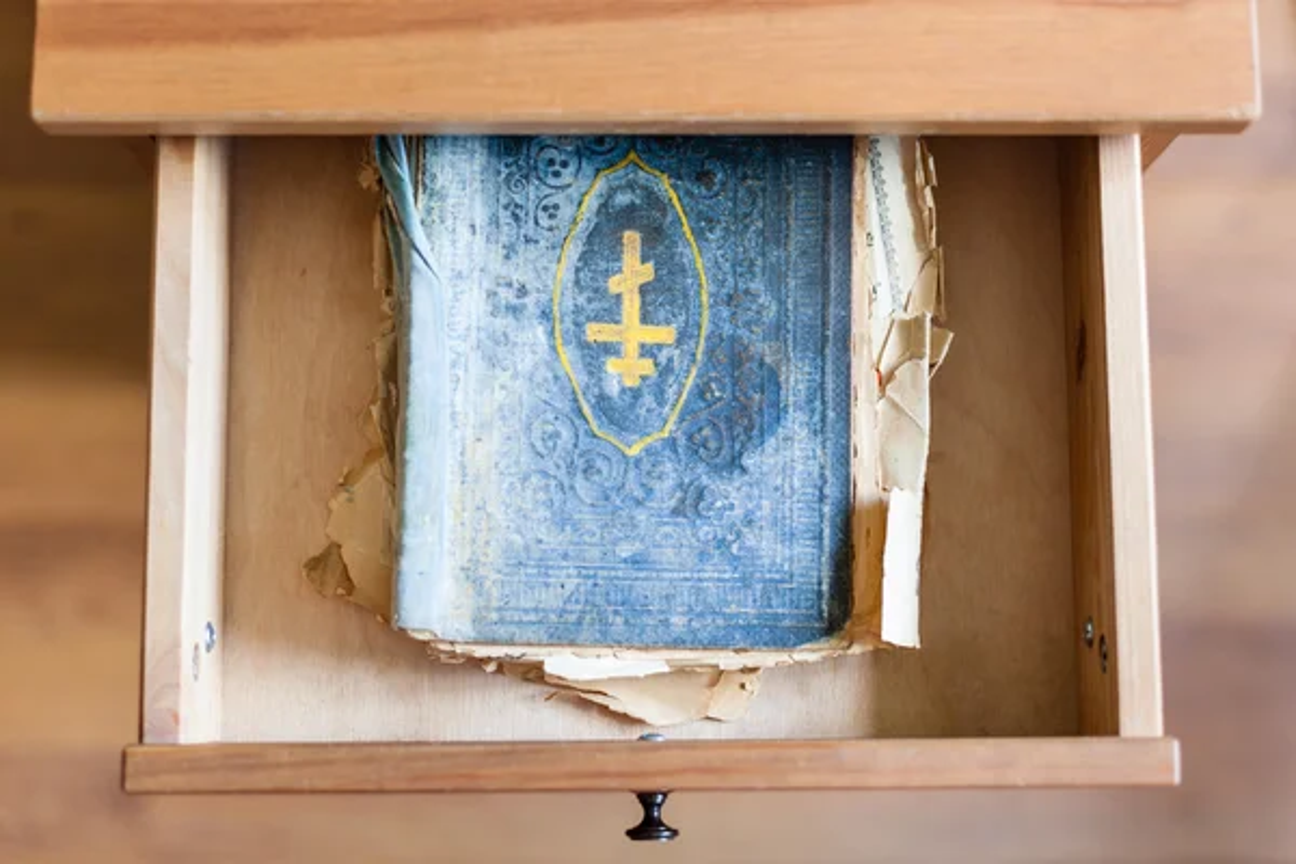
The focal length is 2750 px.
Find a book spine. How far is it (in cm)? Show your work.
Location: (417, 396)
Opposite edges: (400, 137), (426, 629)
Size in the image = √((426 - 400)² + (629 - 137)²) = 493 px
Physical size ≈ 16.3 cm
Depth = focal length · physical size / size in the image = 2750 · 16.3 / 493 = 90.9 cm
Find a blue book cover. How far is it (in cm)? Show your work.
Location: (623, 387)
Opposite edges: (597, 137), (649, 646)
Size in the image = √((649 - 597)² + (646 - 137)²) = 512 px
Physical size ≈ 17.1 cm
Depth = focal length · physical size / size in the image = 2750 · 17.1 / 512 = 91.8 cm
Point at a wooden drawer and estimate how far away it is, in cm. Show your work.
Location: (817, 724)
Opposite edges: (152, 517), (1154, 534)
Size in the image = √((1154 - 152)² + (534 - 517)²) = 1002 px
Physical size ≈ 34.3 cm
Depth = focal length · physical size / size in the image = 2750 · 34.3 / 1002 = 94.1 cm
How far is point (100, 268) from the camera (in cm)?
104.7
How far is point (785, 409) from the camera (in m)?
0.92
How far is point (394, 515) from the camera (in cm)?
92.5
